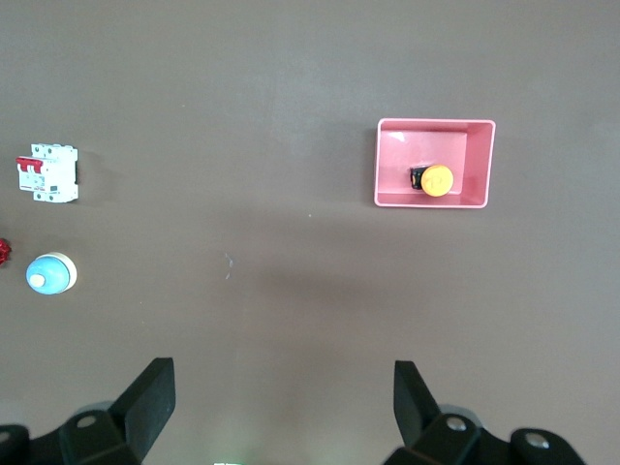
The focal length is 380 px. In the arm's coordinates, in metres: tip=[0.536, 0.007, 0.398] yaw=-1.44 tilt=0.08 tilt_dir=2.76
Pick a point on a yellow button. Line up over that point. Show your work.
Yellow button: pixel (438, 178)
Going straight down, the gripper lands at: (312, 224)
Offset right in the image: about 0.155 m
Offset up in the image: about 0.069 m
Image right, in the arm's axes = (cos(yaw), sin(yaw)) = (cos(-1.44), sin(-1.44)) = (0.130, -0.991)
Image up, in the arm's axes = (-sin(yaw), cos(yaw)) = (0.991, 0.130)
Move = offset right * image right + offset up * image up = 0.155 * (0.130, -0.991) + 0.069 * (0.991, 0.130) = (0.089, -0.145) m
Target = tip + move = (0.536, 0.007) + (0.089, -0.145) = (0.625, -0.138) m
Length of the move = sqrt(0.089^2 + (-0.145)^2) = 0.170 m
Lined up to begin with (within 0.02 m)? 0.170 >= 0.02, so no
